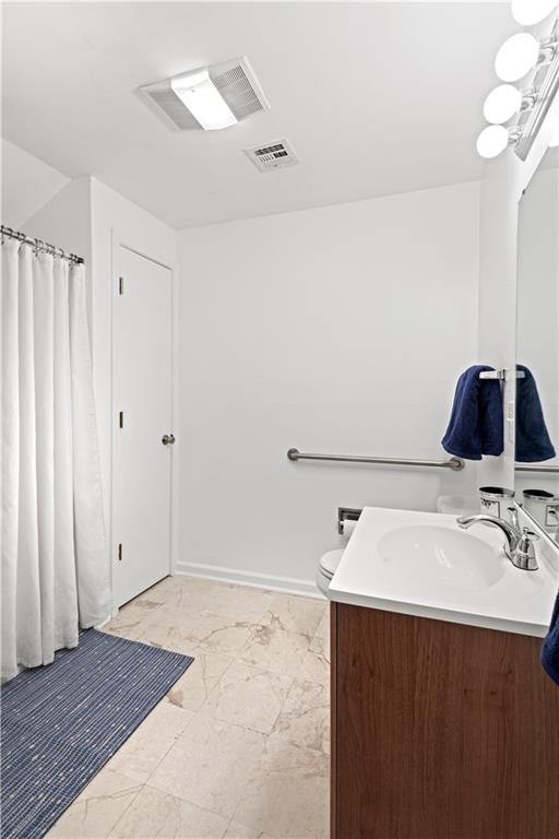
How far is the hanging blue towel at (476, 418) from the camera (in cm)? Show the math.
Opposite edges: (472, 365), (472, 461)
True size ≈ 39.7 cm
Size in the image = 461 - 365 = 96 px
Focal length ≈ 390 px
Distance = focal length * true size / size in the image = 390 * 39.7 / 96 = 161.3 cm
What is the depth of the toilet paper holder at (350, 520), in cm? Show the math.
Opposite edges: (342, 507), (342, 535)
True size ≈ 16.8 cm
Size in the image = 535 - 507 = 28 px
Distance = focal length * true size / size in the image = 390 * 16.8 / 28 = 234.0 cm
